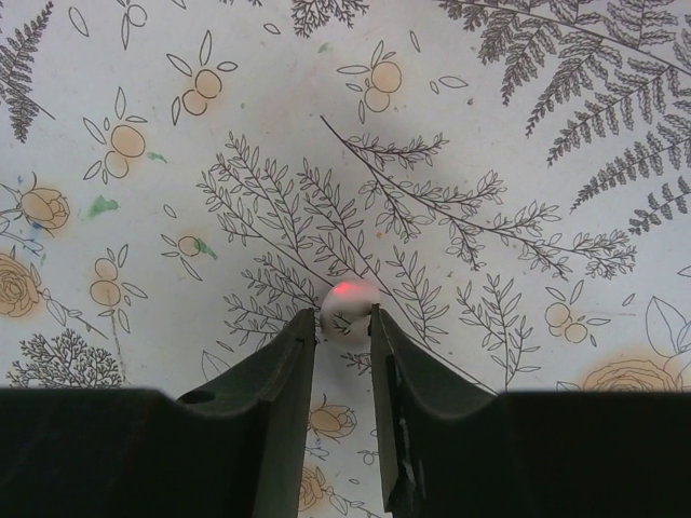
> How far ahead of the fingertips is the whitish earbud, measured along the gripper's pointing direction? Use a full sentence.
Depth-wise, along the approach, the whitish earbud lies in front of the fingers by 1cm.
